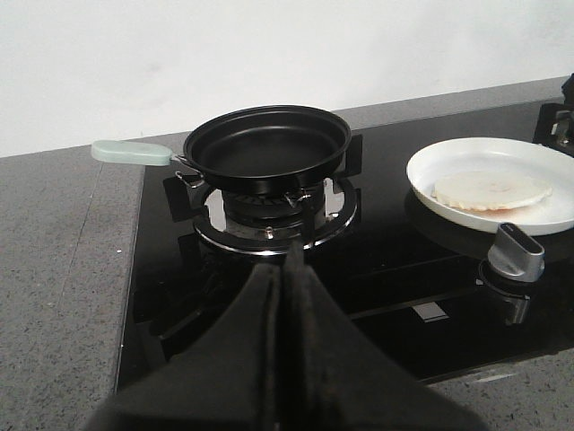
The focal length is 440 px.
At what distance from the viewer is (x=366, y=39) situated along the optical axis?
2.285 feet

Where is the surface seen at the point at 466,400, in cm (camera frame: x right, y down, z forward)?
(11.3, 12.9, 28.0)

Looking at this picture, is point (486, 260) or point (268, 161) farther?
point (268, 161)

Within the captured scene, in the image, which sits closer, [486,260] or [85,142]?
[486,260]

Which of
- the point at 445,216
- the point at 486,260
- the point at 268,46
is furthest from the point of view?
the point at 268,46

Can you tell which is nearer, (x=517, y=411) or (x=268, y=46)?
(x=517, y=411)

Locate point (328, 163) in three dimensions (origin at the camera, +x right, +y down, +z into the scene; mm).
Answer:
(36, -28, 389)

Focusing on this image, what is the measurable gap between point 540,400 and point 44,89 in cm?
66.9

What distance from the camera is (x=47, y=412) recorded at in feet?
0.962

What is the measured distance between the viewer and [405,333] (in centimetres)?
32.5

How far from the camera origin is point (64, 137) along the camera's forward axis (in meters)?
0.665

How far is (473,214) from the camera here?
42.6 cm

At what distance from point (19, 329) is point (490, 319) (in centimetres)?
37.1

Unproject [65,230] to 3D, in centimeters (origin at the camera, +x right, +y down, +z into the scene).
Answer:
(-24.1, 3.8, 48.2)

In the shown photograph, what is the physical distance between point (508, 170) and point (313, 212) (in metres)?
0.245

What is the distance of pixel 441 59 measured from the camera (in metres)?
0.747

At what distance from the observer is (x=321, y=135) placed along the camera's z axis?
472 mm

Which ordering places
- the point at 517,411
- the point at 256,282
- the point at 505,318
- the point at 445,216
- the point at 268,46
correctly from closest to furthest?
the point at 256,282
the point at 517,411
the point at 505,318
the point at 445,216
the point at 268,46

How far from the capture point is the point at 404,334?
1.065 feet

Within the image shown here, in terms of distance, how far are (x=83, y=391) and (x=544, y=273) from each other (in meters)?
0.367

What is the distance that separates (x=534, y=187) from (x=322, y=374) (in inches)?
17.23

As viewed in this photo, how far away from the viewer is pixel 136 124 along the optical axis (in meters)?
0.680

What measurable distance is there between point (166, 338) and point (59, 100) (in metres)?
0.452
